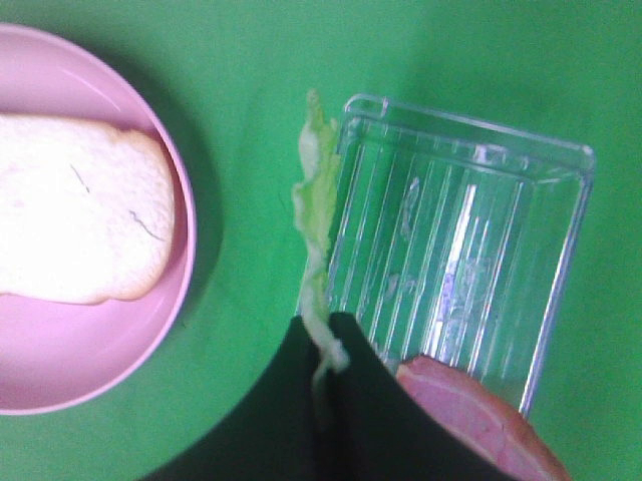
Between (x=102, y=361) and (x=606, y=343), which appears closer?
(x=102, y=361)

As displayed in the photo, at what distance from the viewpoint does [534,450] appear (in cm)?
27.8

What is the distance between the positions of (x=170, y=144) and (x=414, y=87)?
14.8cm

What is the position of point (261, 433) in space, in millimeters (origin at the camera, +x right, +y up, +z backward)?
(-8, -30, -71)

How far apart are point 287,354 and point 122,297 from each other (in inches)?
8.24

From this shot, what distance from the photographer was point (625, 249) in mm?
322

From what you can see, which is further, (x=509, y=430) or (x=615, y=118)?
(x=615, y=118)

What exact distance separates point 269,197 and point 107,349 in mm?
132

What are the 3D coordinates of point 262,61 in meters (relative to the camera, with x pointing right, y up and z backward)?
(-0.035, 0.097, -0.302)

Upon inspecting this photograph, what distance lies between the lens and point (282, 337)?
1.047 ft

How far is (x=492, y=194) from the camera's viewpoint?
316 mm

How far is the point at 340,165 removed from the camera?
12.09 inches

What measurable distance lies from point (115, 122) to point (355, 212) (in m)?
0.149

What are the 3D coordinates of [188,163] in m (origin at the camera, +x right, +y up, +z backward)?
(-0.081, 0.036, -0.306)

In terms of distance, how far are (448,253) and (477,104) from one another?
0.093 meters

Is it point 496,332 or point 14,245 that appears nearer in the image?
point 14,245

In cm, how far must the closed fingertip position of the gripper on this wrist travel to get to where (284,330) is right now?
20.3

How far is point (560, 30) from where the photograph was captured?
0.306 m

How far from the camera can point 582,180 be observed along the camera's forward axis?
0.275 m

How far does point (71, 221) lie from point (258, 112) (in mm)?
122

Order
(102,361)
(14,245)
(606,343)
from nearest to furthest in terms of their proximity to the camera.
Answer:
(14,245) → (102,361) → (606,343)

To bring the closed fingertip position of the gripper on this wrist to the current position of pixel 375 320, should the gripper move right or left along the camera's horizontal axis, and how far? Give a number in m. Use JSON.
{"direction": "right", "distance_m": 0.034}

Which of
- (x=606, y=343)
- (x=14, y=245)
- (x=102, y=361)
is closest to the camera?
(x=14, y=245)

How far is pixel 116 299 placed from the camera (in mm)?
279

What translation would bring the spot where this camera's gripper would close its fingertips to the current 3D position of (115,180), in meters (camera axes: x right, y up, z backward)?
(-0.111, 0.054, -0.152)

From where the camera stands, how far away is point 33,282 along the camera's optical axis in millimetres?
279

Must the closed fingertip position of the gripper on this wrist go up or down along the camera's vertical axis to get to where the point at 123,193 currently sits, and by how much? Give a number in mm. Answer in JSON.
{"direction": "up", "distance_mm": 47}
